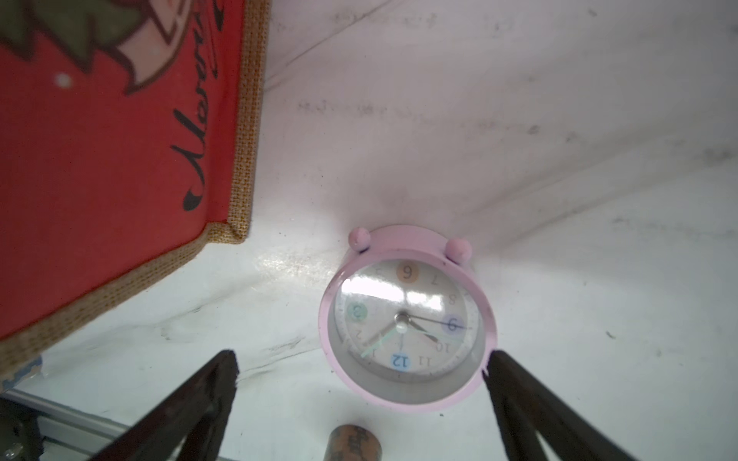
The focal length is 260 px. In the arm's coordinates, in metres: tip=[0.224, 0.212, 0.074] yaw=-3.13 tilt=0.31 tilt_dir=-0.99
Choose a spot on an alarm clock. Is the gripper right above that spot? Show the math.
Alarm clock: at (407, 320)
Where the gripper would land: (376, 307)
Error right in the image ≈ 0.016 m
Error up in the image ≈ -0.005 m
Image right, in the arm's axes = (cos(yaw), sin(yaw)) = (cos(-3.13), sin(-3.13)) = (-1.000, -0.012)
Image up, in the arm's axes = (-sin(yaw), cos(yaw)) = (0.012, -1.000)
Move = error right * image right + error up * image up = 0.016 * (-1.000, -0.012) + (-0.005) * (0.012, -1.000) = (-0.016, 0.005) m
New position = tip + move = (0.224, 0.212) + (-0.016, 0.005) = (0.208, 0.217) m
Distance to move = sqrt((-0.016)^2 + 0.005^2) = 0.017 m
Lined up (within 0.02 m)? 0.017 < 0.02, so yes
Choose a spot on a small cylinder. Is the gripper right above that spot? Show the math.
Small cylinder: at (356, 443)
Where the gripper would land: (376, 307)
Error right in the image ≈ -0.014 m
Error up in the image ≈ -0.104 m
Image right, in the arm's axes = (cos(yaw), sin(yaw)) = (cos(-3.13), sin(-3.13)) = (-1.000, -0.012)
Image up, in the arm's axes = (-sin(yaw), cos(yaw)) = (0.012, -1.000)
Move = error right * image right + error up * image up = -0.014 * (-1.000, -0.012) + (-0.104) * (0.012, -1.000) = (0.013, 0.104) m
New position = tip + move = (0.224, 0.212) + (0.013, 0.104) = (0.237, 0.316) m
Distance to move = sqrt(0.013^2 + 0.104^2) = 0.105 m
Lined up (within 0.02 m)? 0.105 >= 0.02, so no
